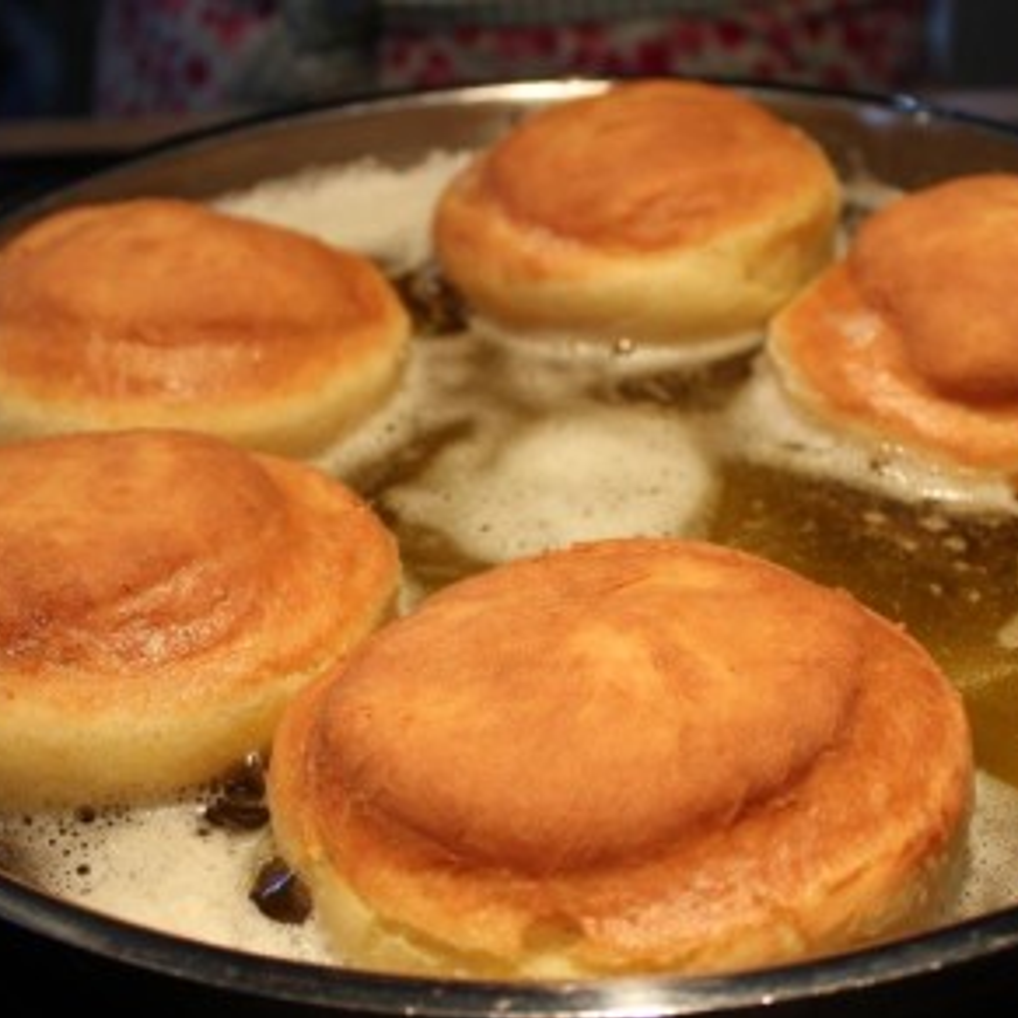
Roughly how long would you say the golden brown doughnut at [620, 771] is? Tell me briefly.
Roughly 0.103 m at its longest.

Give me the range from the camera to the golden brown doughnut at [620, 771]. Tell me briefly.
0.417 m from the camera.

